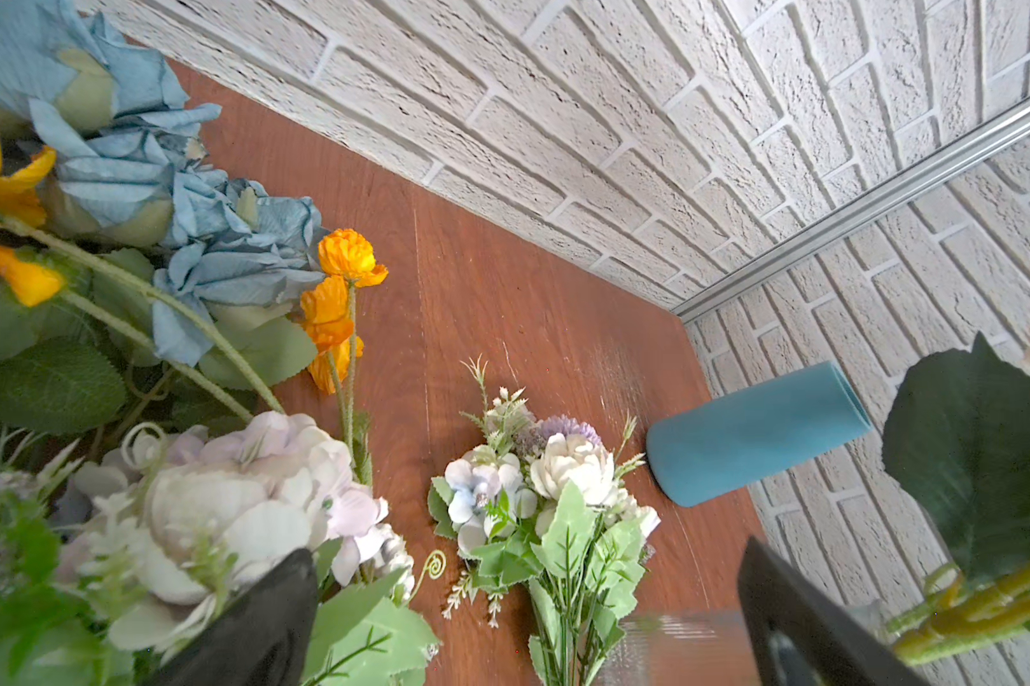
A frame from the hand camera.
> After spinning the image a full circle, would the green stem at <21, 231> lie left or right of centre?
left
> Suppose this photo were printed on window glass so it reads correctly from indoors. Seen from indoors, is the teal cylinder vase at <772, 425> to the left or right of the green stem at <21, 231>?
right
> A list sorted from nearest to farthest from the camera puts the green stem at <21, 231> before the teal cylinder vase at <772, 425>. Is that order wrong or correct?
correct
> To swap the places of the white bloom at <577, 461> and the teal cylinder vase at <772, 425>, which way in the image must the teal cylinder vase at <772, 425> move, right or left?
left
> Plotting raw top-origin pixel (x, y) centers on a standard y-up chart, which point sits nearer the chart's top, the green stem at <21, 231> or the white bloom at <577, 461>?
the white bloom
